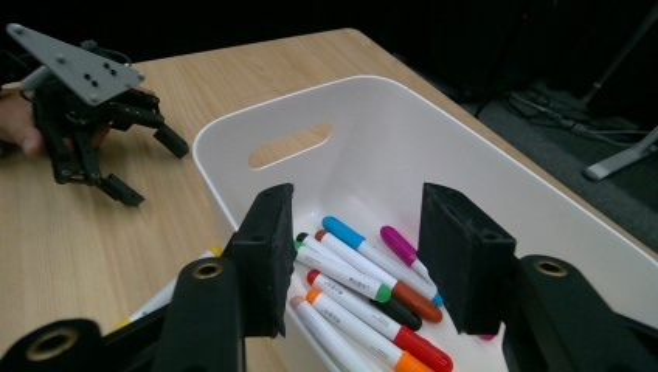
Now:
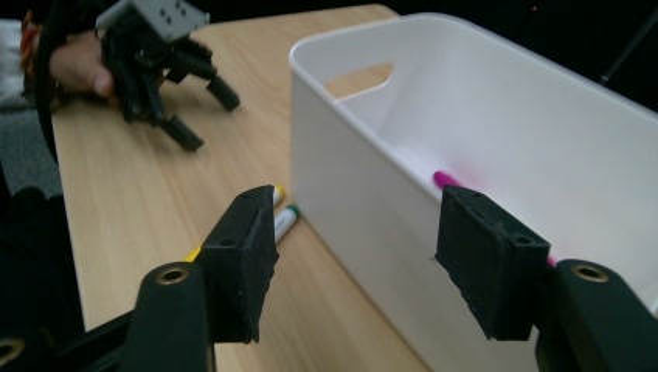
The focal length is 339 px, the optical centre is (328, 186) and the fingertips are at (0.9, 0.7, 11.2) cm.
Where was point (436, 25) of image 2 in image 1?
[372, 85]
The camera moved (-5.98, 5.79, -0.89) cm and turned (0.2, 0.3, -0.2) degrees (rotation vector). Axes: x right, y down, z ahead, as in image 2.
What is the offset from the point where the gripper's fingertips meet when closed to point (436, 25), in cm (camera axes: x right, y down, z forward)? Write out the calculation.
Same point in image 1: (372, 85)
Lens distortion: small
Without the rotation = (372, 85) rotated by (-0.2, -0.3, 0.2) degrees = (371, 87)
Parallax in x = 371 - 436 = -65 px
Pixels from centre = 371 - 328 = 43 px
Depth = (focal length · move right - pixels from centre · move ahead) / parallax = (339 · (-5.98) - 43 · (-0.89)) / (-65) = (-2027.22 - (-38.27)) / (-65) = -1988.95 / (-65) = 30.6 cm
Right of the camera ≈ 9.9 cm
Down from the camera ≈ -14.7 cm
Offset = (right, down, depth) - fingertips = (9.9, -14.7, 30.6) - (0.9, 0.7, 11.2) = (9.0, -15.4, 19.4) cm
Between the fingers? no
